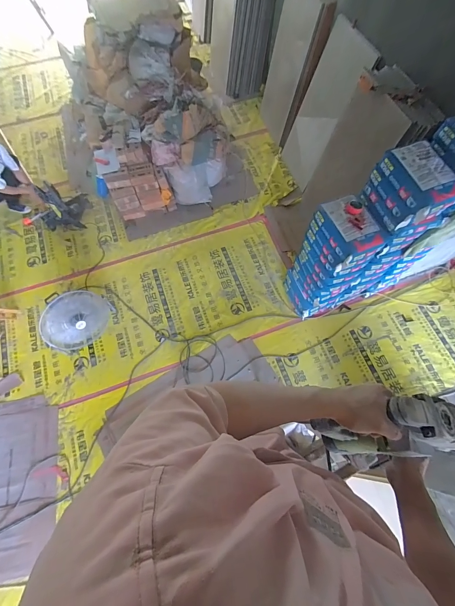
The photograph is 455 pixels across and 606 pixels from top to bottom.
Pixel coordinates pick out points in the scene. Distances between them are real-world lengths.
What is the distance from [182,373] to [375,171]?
186.9 centimetres

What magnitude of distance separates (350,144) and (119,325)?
2282 mm

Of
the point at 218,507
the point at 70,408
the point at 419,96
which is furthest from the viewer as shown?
the point at 70,408

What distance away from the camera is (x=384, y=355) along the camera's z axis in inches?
87.95

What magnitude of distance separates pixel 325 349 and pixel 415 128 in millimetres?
1562

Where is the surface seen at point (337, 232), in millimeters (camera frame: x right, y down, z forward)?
(619, -392, 1566)

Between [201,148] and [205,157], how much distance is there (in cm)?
7.5

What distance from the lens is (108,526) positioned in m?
0.148

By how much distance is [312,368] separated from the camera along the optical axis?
2.210m

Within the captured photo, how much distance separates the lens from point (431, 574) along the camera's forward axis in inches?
15.45

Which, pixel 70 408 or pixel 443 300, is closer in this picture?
pixel 70 408

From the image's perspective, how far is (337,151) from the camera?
2.166 m

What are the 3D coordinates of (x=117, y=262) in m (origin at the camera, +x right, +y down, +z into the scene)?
(-1.041, -0.376, 2.651)

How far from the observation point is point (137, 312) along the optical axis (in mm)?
2445

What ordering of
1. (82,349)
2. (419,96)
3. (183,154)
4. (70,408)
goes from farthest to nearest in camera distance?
(183,154) > (82,349) > (70,408) > (419,96)

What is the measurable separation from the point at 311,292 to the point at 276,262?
64.9 cm

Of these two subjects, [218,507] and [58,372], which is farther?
[58,372]

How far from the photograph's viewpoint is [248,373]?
2198 mm

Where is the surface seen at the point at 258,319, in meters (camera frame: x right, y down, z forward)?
(0.262, 0.146, 2.356)

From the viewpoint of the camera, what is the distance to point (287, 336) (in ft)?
7.542

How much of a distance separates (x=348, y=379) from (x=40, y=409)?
2391 millimetres

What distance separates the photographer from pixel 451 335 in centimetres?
227.3
